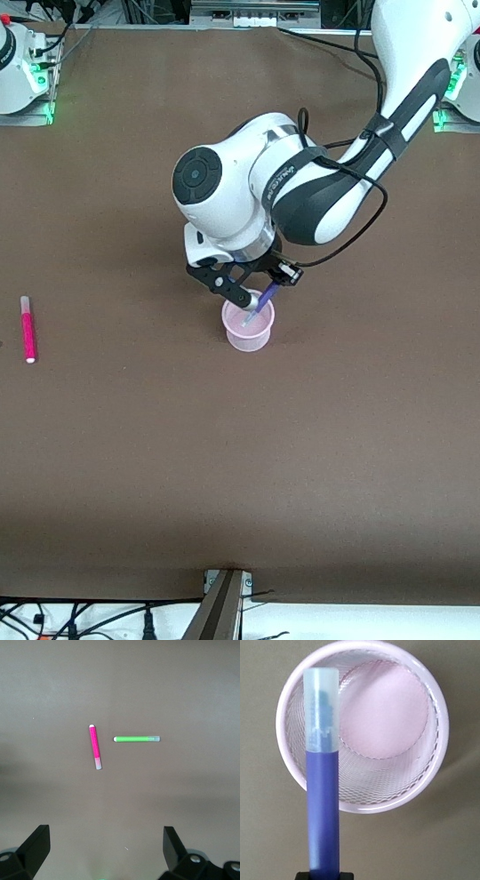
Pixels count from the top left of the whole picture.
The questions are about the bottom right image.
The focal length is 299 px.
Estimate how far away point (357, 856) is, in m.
0.292
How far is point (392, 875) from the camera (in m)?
0.290
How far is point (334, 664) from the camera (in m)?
0.176
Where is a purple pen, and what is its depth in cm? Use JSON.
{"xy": [322, 814], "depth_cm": 14.1}
